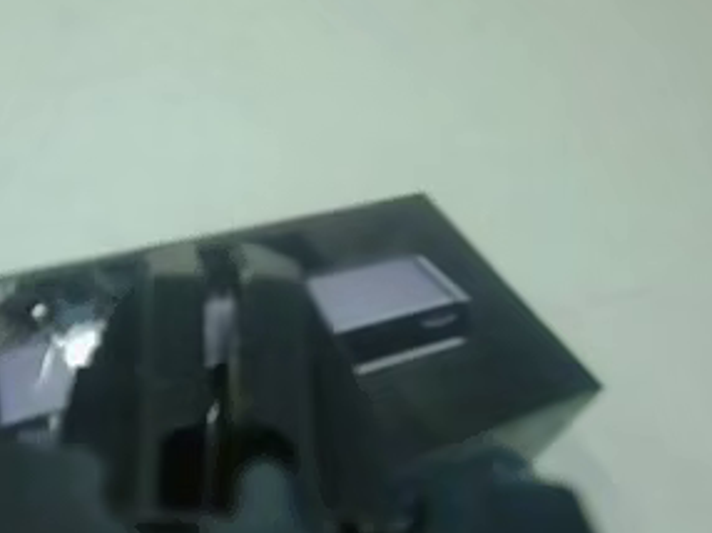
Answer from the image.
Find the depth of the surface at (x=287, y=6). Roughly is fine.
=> 12 inches
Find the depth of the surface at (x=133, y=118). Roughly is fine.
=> 9 inches
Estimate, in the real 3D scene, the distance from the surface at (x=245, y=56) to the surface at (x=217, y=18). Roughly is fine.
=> 1 inch
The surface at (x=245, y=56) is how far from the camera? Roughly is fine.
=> 11 inches
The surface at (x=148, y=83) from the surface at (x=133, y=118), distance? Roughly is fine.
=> 1 inch
